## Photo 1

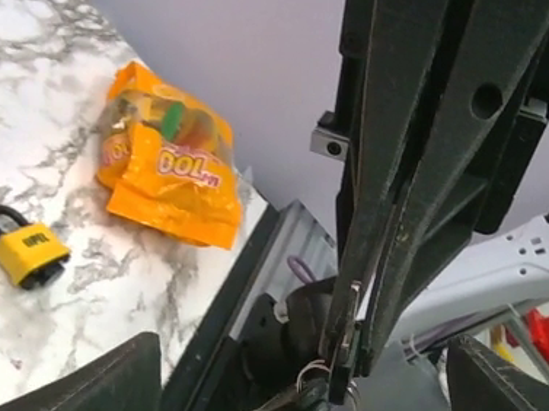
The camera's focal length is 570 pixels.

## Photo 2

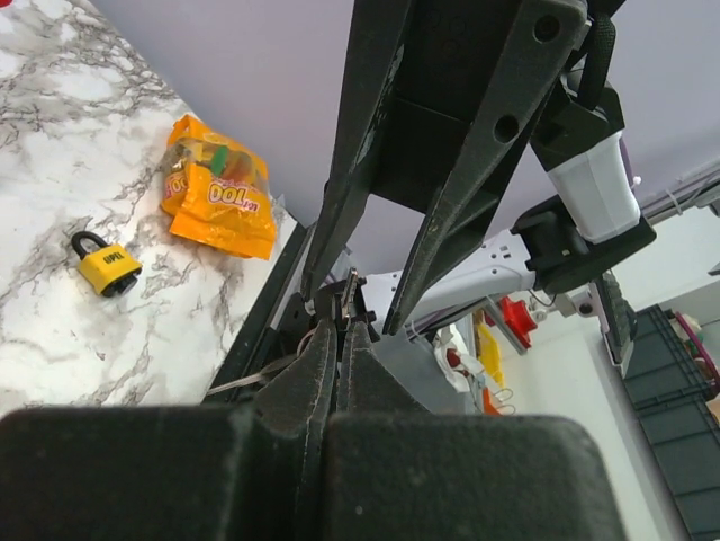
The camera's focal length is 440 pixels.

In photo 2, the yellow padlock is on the left.
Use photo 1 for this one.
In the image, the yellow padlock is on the left.
